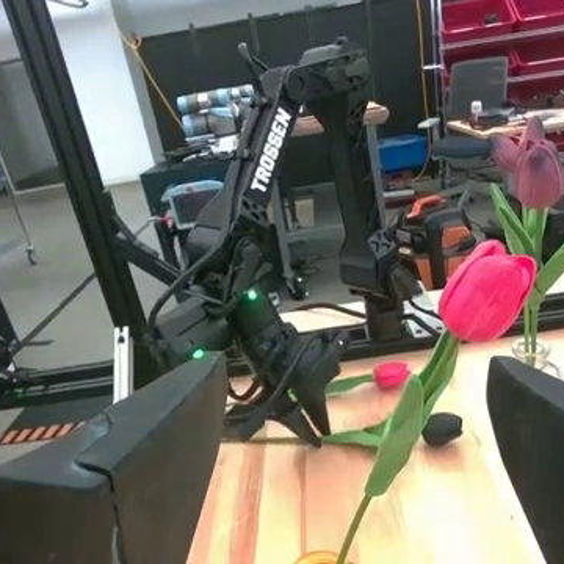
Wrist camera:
1. How far do the fingertips need to slide left or right to match up with the green leaf @ [401, 431]? [millimetres] Roughly is fine.
32 mm right
2. L/R offset to the red tulip @ [489, 284] from the tips? [millimetres] Roughly is fine.
64 mm right
3. In the image from the wrist camera, what shift lines the gripper up on the maroon tulip @ [535, 180]? [millimetres] Roughly is fine.
138 mm right, 2 mm up
4. how far ahead of the gripper tips is the maroon tulip @ [535, 180] along its axis
[millimetres] Roughly is fine.
roughly 245 mm
5. How far does the red tulip @ [489, 284] lie from the point of view of this shot? [millimetres] Roughly is fine.
roughly 214 mm
6. How far ahead of the fingertips, in the direction they point, is the green leaf @ [401, 431]? [millimetres] Roughly is fine.
roughly 105 mm
